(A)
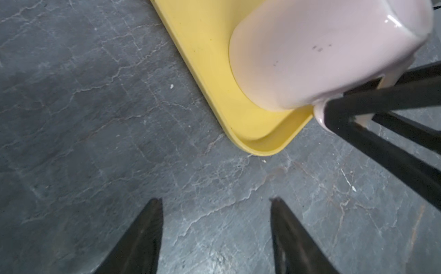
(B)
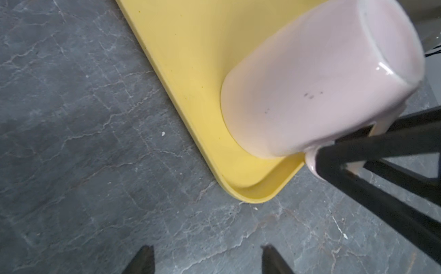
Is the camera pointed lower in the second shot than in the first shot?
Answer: no
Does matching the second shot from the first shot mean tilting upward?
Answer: yes
